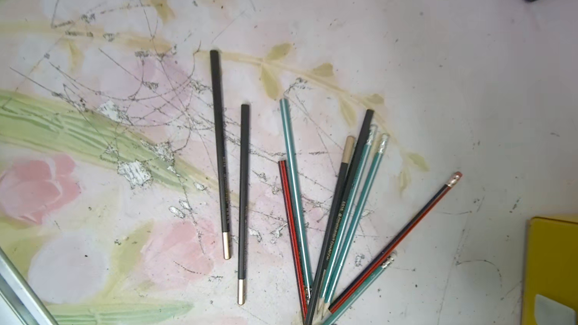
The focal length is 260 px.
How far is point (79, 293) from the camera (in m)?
0.233
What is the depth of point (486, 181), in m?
0.281
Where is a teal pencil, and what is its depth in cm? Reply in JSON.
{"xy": [335, 273], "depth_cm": 26.0}
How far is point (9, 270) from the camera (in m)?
0.223
